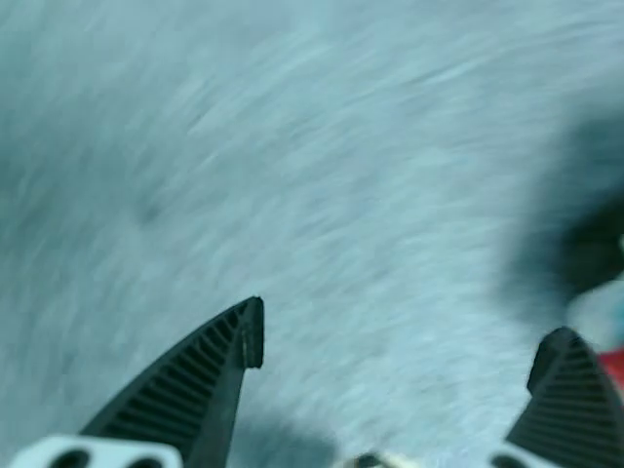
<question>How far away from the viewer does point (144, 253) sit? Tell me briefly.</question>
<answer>10.2in, roughly.</answer>
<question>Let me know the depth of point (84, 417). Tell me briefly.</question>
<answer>Approximately 11.1in.</answer>
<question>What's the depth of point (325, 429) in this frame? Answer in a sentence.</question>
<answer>I'd say 10.9in.</answer>
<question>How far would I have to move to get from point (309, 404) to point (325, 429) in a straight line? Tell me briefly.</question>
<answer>approx 0.8in</answer>
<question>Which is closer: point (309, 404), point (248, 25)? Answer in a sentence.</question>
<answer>It's point (248, 25).</answer>
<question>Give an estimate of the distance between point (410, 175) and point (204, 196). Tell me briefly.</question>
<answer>Around 4.6in, point to point.</answer>
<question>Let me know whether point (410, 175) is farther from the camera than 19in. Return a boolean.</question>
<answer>false</answer>
